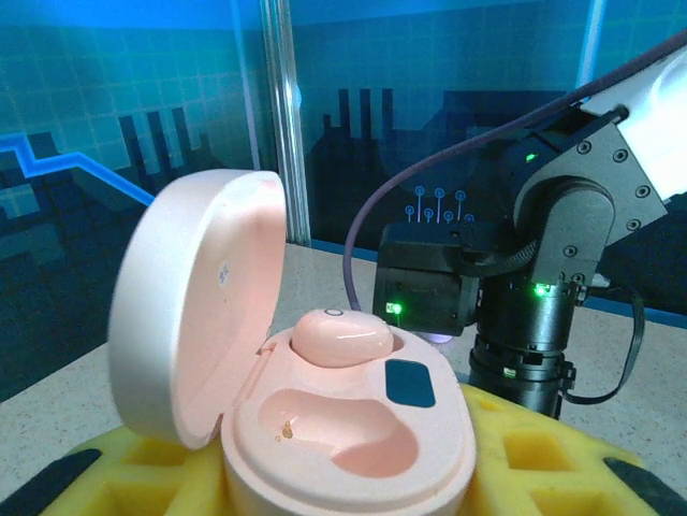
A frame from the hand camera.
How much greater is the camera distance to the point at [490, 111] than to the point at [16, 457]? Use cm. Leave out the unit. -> 20.1
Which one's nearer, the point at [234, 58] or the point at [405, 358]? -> point at [405, 358]
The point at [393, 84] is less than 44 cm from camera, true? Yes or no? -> no
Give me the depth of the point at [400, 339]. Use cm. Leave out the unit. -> 9.6
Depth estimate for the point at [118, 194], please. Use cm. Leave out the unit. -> 57.9
